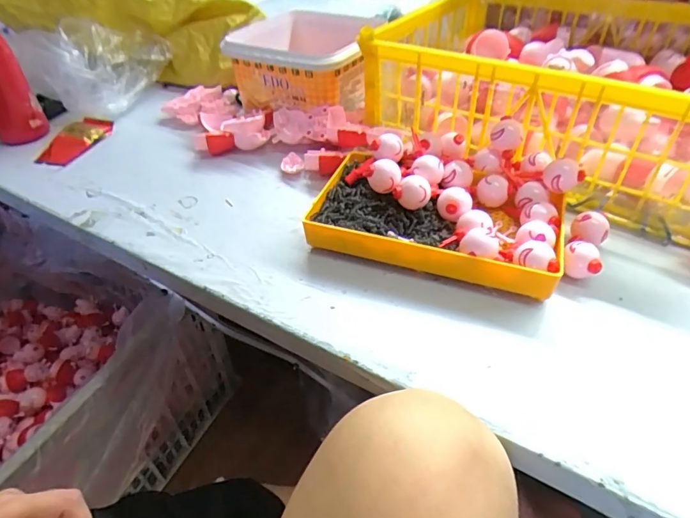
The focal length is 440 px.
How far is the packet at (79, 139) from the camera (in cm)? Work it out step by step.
Opposite edges: (41, 163), (102, 120)
Real size ~ 11.2 cm
Apparent size = sqrt((102 - 41)**2 + (163 - 120)**2) = 75 px
Distance = focal length * real size / apparent size = 440 * 11.2 / 75 = 65.7 cm
